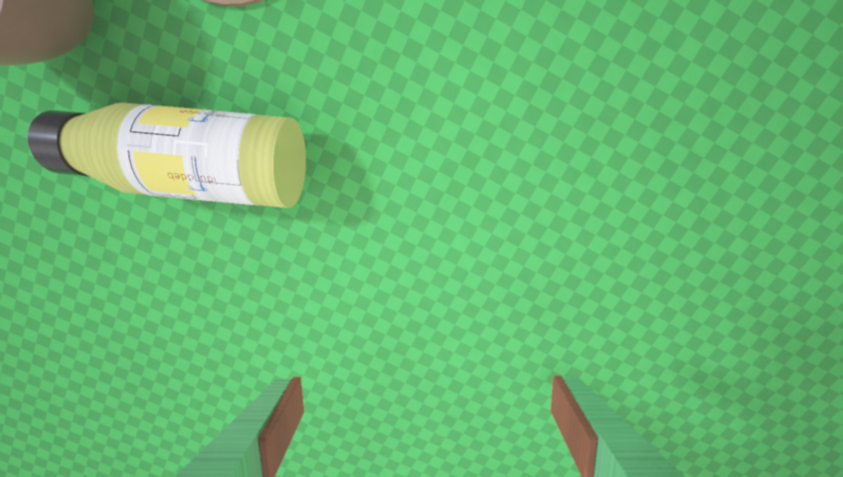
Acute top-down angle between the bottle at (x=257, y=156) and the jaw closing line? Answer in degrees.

approximately 6°

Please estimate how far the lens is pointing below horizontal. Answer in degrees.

approximately 74°

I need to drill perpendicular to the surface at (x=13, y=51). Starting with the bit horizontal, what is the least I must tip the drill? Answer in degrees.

approximately 3°

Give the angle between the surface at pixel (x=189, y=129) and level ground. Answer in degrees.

approximately 37°

